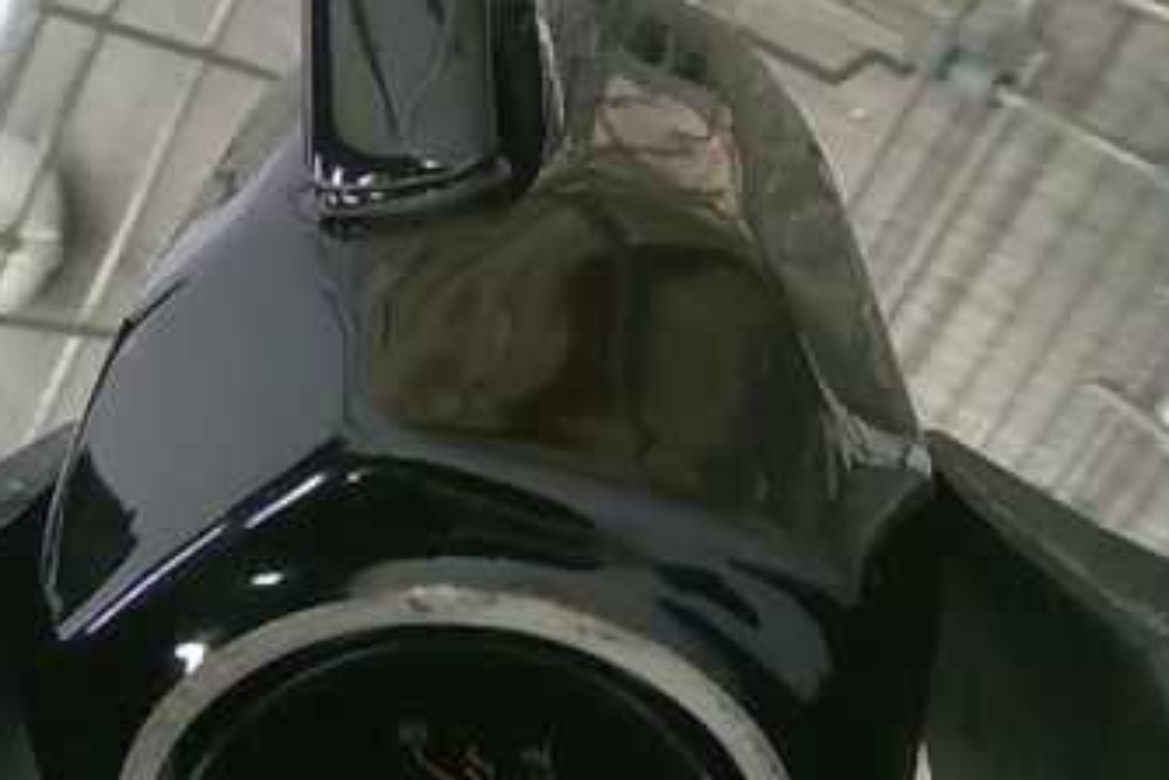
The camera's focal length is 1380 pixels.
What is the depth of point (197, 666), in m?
0.083
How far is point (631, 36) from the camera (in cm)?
14.7
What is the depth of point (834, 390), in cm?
10.2
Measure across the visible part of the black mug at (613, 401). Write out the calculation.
Real size: about 6.3 cm
Opposite edges: (128, 324), (923, 451)
Size in the image = sqrt((923 - 128)^2 + (451 - 324)^2) = 805 px
